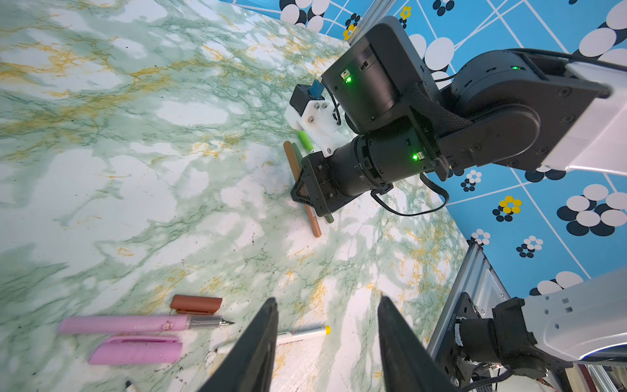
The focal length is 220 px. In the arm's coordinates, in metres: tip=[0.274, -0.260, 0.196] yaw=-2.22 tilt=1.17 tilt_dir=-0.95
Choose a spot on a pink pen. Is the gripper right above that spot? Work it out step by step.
Pink pen: pixel (88, 324)
Where the gripper would land: (217, 330)
Gap right in the image: about -0.094 m
Gap up in the image: about 0.003 m
Image right, in the arm's axes = (cos(yaw), sin(yaw)) = (cos(-2.22), sin(-2.22)) = (-0.605, -0.797)
Image up, in the arm's axes = (-sin(yaw), cos(yaw)) = (0.797, -0.605)
Move = gap right * image right + gap up * image up = -0.094 * (-0.605, -0.797) + 0.003 * (0.797, -0.605) = (0.059, 0.073) m
Goal = tip + move = (0.274, -0.260) + (0.059, 0.073) = (0.333, -0.187) m
Length of the move = sqrt(0.059^2 + 0.073^2) = 0.094 m
Lined up (within 0.02 m)? 0.094 >= 0.02, so no
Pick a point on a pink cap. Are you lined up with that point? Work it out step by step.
Pink cap: pixel (122, 350)
Where the gripper would land: (217, 330)
Gap right in the image: about -0.067 m
Gap up in the image: about -0.012 m
Image right, in the arm's axes = (cos(yaw), sin(yaw)) = (cos(-2.22), sin(-2.22)) = (-0.605, -0.797)
Image up, in the arm's axes = (-sin(yaw), cos(yaw)) = (0.797, -0.605)
Move = gap right * image right + gap up * image up = -0.067 * (-0.605, -0.797) + (-0.012) * (0.797, -0.605) = (0.031, 0.061) m
Goal = tip + move = (0.274, -0.260) + (0.031, 0.061) = (0.305, -0.199) m
Length of the move = sqrt(0.031^2 + 0.061^2) = 0.068 m
Lined up (within 0.02 m)? 0.068 >= 0.02, so no
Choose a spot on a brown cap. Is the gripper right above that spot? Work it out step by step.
Brown cap: pixel (188, 304)
Where the gripper would land: (217, 330)
Gap right in the image: about -0.033 m
Gap up in the image: about 0.019 m
Image right, in the arm's axes = (cos(yaw), sin(yaw)) = (cos(-2.22), sin(-2.22)) = (-0.605, -0.797)
Image up, in the arm's axes = (-sin(yaw), cos(yaw)) = (0.797, -0.605)
Move = gap right * image right + gap up * image up = -0.033 * (-0.605, -0.797) + 0.019 * (0.797, -0.605) = (0.035, 0.015) m
Goal = tip + move = (0.274, -0.260) + (0.035, 0.015) = (0.309, -0.245) m
Length of the move = sqrt(0.035^2 + 0.015^2) = 0.038 m
Lined up (within 0.02 m)? 0.038 >= 0.02, so no
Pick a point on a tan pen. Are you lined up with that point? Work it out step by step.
Tan pen: pixel (288, 147)
Where the gripper would land: (217, 330)
Gap right in the image: about 0.038 m
Gap up in the image: about 0.223 m
Image right, in the arm's axes = (cos(yaw), sin(yaw)) = (cos(-2.22), sin(-2.22)) = (-0.605, -0.797)
Image up, in the arm's axes = (-sin(yaw), cos(yaw)) = (0.797, -0.605)
Move = gap right * image right + gap up * image up = 0.038 * (-0.605, -0.797) + 0.223 * (0.797, -0.605) = (0.155, -0.165) m
Goal = tip + move = (0.274, -0.260) + (0.155, -0.165) = (0.429, -0.425) m
Length of the move = sqrt(0.155^2 + (-0.165)^2) = 0.226 m
Lined up (within 0.02 m)? 0.226 >= 0.02, so no
